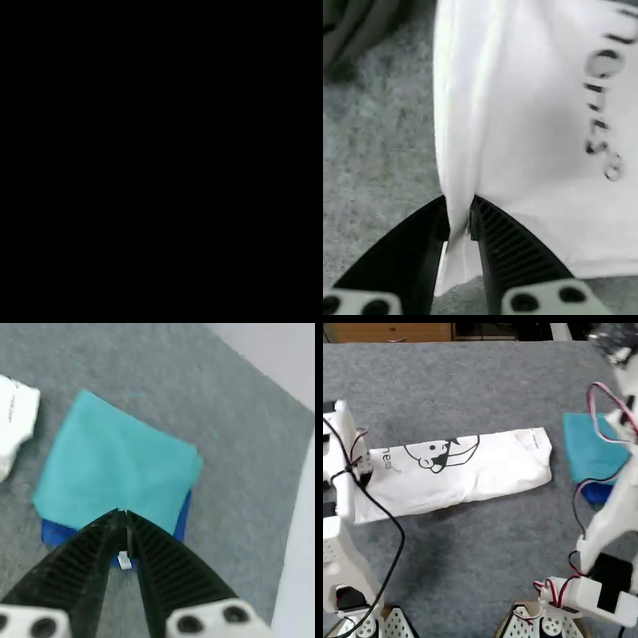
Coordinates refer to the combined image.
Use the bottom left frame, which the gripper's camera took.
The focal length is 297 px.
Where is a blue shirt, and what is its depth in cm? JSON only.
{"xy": [53, 531], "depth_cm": 29.9}
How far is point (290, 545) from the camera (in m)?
0.508
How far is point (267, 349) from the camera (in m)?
0.497
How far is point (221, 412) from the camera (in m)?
0.444
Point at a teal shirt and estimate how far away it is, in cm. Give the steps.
Pixel: (117, 465)
Endpoints: (52, 448), (181, 505)
Size in the image = sqrt((181 - 52)^2 + (505 - 448)^2) = 141 px
True size: about 15.7 cm
Distance from the camera = focal length * true size / size in the image = 297 * 15.7 / 141 = 33.1 cm
